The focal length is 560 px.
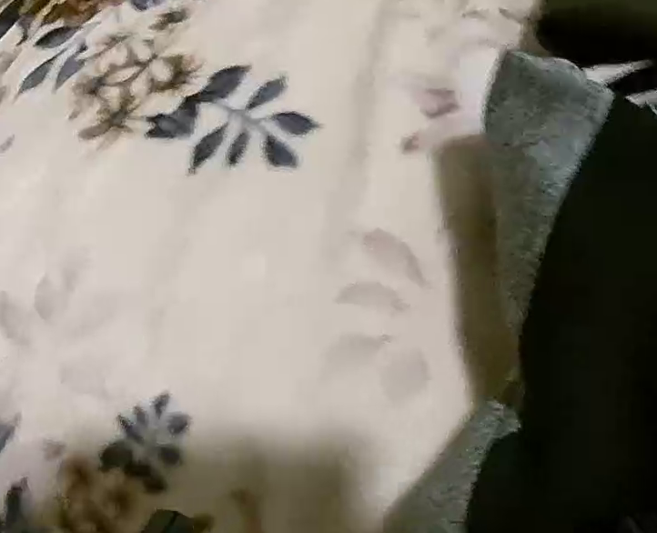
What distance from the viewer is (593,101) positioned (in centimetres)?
14.2

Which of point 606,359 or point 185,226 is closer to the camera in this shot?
point 606,359

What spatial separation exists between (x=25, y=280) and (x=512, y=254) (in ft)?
0.619

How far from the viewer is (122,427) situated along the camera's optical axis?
0.170m

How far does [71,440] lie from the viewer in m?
0.171

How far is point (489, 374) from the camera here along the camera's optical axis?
0.508 ft

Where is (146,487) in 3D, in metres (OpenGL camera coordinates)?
(-0.058, -0.066, -0.159)

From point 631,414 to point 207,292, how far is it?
13.7cm

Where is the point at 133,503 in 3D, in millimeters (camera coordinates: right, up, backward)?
(-63, -71, -157)

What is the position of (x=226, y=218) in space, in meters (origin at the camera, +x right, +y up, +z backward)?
(-0.037, 0.018, -0.202)

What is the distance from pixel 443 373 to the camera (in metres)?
0.158

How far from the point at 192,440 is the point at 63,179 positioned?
14.2 centimetres

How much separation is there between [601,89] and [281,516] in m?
0.153

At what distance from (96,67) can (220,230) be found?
0.494ft

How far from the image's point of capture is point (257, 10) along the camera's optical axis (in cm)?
26.8

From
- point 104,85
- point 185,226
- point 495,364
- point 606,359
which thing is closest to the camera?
point 606,359

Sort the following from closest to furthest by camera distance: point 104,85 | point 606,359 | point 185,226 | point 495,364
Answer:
point 606,359
point 495,364
point 185,226
point 104,85

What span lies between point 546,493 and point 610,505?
1.5 cm

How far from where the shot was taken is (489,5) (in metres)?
0.240

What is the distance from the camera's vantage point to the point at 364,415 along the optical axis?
0.156 m

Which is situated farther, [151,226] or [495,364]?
[151,226]

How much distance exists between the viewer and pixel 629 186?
0.132 meters

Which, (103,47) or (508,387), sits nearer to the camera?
(508,387)
